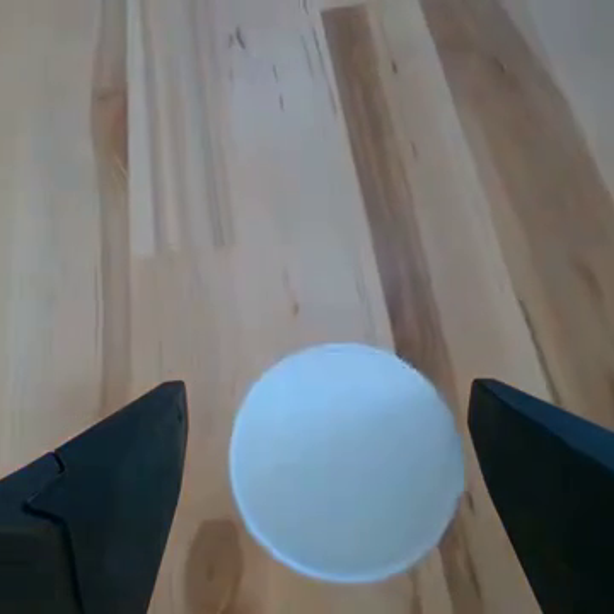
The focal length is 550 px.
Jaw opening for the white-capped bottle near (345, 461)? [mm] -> 45
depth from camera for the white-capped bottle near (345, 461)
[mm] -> 105
